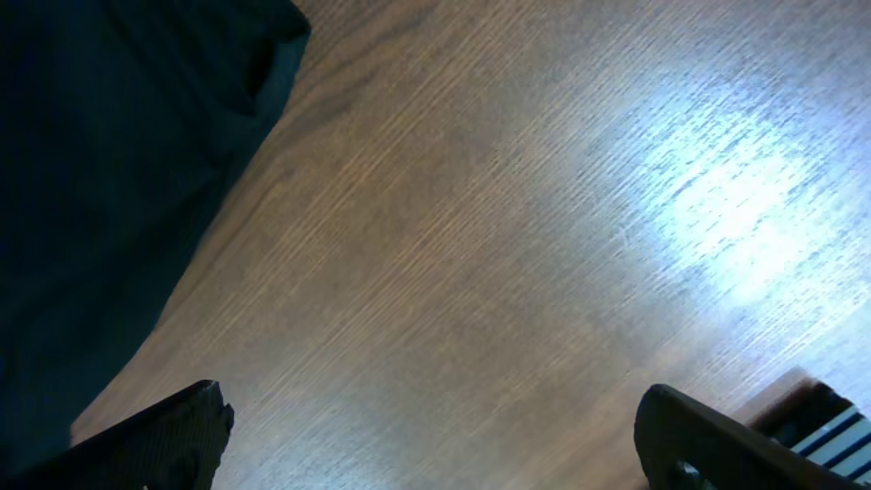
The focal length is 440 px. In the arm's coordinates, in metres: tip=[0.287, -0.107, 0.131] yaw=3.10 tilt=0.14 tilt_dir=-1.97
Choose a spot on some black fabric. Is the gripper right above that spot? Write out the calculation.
Black fabric: pixel (146, 82)
Spot straight below the gripper: (420, 229)
Error right in the picture ≈ -0.123 m
Error up in the picture ≈ 0.072 m
Picture right, in the arm's axes = (cos(yaw), sin(yaw)) = (cos(3.10), sin(3.10)) = (-0.999, 0.042)
Picture up, in the arm's axes = (-sin(yaw), cos(yaw)) = (-0.042, -0.999)
Move = error right × picture right + error up × picture up = -0.123 × (-0.999, 0.042) + 0.072 × (-0.042, -0.999) = (0.120, -0.077) m
New position = tip + move = (0.287, -0.107) + (0.120, -0.077) = (0.407, -0.184) m
Distance to move = √(0.120² + (-0.077)²) = 0.143 m
Lined up (within 0.02 m)? 0.143 ≥ 0.02, so no
